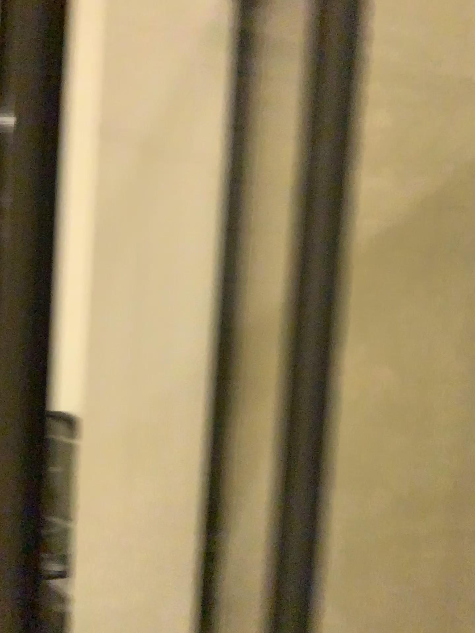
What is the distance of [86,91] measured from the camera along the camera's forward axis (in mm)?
2275

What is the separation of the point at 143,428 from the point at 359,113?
1.05 meters

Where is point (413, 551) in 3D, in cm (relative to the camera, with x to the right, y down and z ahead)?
(30, 41, 92)

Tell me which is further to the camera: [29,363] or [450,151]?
[450,151]

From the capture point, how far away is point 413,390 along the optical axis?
32.6 inches

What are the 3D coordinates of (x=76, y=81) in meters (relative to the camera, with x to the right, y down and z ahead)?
(-0.70, -1.01, 2.29)

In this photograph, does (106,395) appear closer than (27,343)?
No

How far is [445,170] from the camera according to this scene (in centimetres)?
81

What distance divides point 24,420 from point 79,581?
1.14m

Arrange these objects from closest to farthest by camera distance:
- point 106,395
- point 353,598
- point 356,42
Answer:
point 356,42 < point 353,598 < point 106,395

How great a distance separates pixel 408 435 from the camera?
2.81 feet

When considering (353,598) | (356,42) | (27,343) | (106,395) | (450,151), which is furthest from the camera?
(106,395)

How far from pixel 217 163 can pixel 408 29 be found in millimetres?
632

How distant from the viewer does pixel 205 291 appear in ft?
4.39

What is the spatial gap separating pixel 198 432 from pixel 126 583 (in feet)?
1.74

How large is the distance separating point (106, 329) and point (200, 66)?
2.47 feet

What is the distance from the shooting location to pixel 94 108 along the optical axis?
2.26 meters

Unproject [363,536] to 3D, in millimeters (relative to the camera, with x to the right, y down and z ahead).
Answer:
(226, 401, 957)

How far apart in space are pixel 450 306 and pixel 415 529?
0.40m

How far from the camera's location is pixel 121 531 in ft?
5.20

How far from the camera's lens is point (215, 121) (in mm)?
1377

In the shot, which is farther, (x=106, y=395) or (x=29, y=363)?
(x=106, y=395)

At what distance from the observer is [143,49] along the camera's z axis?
150 centimetres
